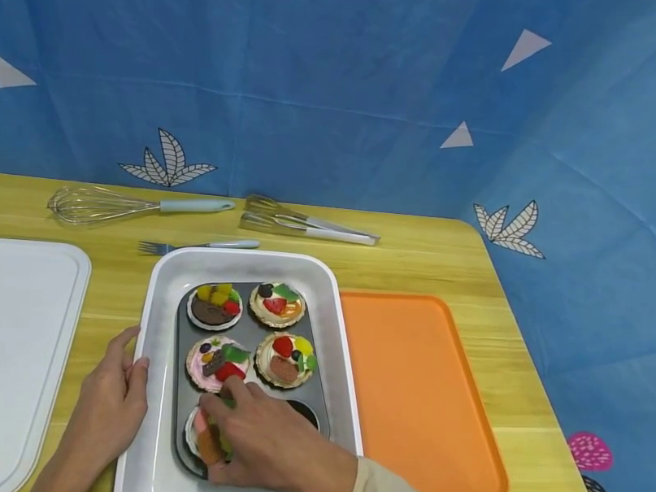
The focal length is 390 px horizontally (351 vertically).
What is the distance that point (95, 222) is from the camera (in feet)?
1.87

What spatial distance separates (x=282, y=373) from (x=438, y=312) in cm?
29.6

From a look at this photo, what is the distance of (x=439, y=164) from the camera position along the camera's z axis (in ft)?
2.23

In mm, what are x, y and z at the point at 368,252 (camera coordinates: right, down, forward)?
(68, 13, 700)

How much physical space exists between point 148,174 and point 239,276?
247 mm

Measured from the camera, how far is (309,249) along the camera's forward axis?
66.8 cm

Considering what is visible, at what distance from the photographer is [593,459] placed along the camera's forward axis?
654mm

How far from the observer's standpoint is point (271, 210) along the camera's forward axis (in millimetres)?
681

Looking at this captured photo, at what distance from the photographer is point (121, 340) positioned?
1.303 feet

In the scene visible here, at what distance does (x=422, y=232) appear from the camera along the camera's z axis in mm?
756

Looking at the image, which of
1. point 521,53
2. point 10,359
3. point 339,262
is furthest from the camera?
point 339,262

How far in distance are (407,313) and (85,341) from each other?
0.47m

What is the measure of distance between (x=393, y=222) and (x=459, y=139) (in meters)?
0.19

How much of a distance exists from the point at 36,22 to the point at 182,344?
44.6cm

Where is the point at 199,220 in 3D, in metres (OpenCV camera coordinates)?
(-0.212, -0.047, 0.631)

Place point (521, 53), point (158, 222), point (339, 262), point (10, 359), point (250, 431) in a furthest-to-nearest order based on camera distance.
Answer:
point (339, 262) > point (158, 222) > point (521, 53) > point (10, 359) > point (250, 431)

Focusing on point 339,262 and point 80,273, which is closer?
point 80,273

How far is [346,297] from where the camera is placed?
0.64m

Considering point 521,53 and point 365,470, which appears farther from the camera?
point 521,53

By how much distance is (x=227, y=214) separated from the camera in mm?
657

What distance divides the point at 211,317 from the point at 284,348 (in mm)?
102

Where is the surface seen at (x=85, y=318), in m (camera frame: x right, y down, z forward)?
(-0.323, 0.108, 0.492)

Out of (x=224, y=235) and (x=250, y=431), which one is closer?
(x=250, y=431)
